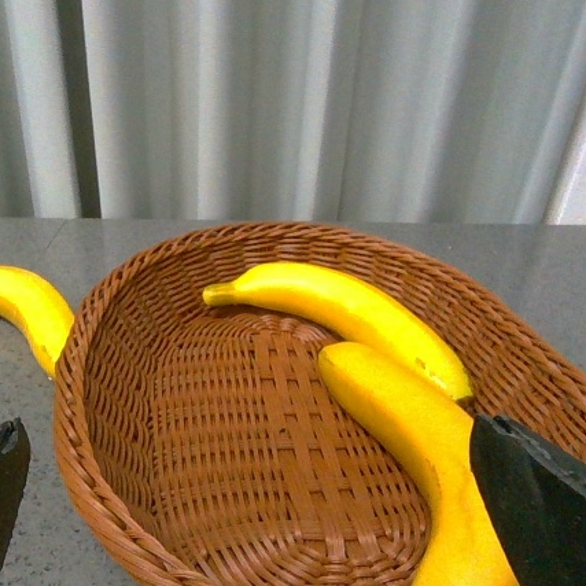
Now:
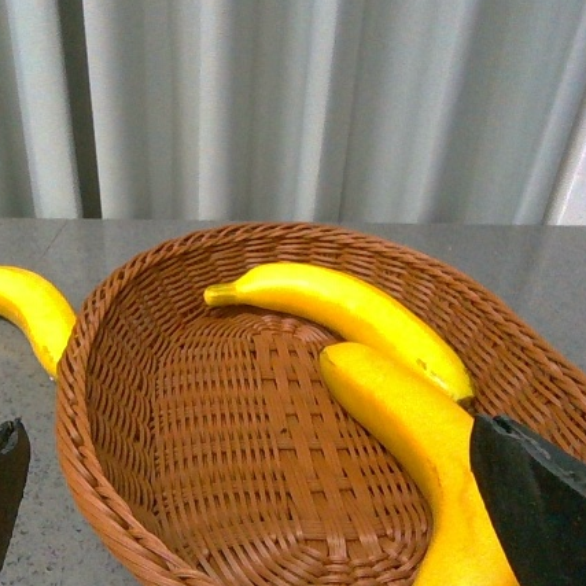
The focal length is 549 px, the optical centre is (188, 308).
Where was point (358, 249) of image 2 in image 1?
[357, 248]
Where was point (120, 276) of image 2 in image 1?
[118, 276]
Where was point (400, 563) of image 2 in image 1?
[398, 563]
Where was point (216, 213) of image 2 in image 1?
[215, 212]
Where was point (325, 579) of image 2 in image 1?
[324, 580]
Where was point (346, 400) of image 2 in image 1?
[345, 399]
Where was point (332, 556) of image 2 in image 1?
[331, 556]
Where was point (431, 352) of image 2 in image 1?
[430, 351]
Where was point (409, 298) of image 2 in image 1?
[408, 297]
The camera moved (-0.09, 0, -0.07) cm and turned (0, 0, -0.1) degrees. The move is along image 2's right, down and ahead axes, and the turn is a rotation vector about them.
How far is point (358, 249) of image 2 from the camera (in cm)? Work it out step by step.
In image 1: (357, 248)
Lens distortion: small
With the camera's turn undone = (357, 248) rotated by (0, 0, 0.1) degrees = (357, 248)
Disparity in x = 357 − 358 = -1 px, too small to triangulate
Depth ≈ 41.6 cm
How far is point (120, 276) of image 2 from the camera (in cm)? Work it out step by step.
In image 1: (118, 276)
Lens distortion: small
With the camera's turn undone = (118, 276) rotated by (0, 0, 0.1) degrees = (118, 276)
Disparity in x = 118 − 120 = -2 px, too small to triangulate
Depth ≈ 37.1 cm
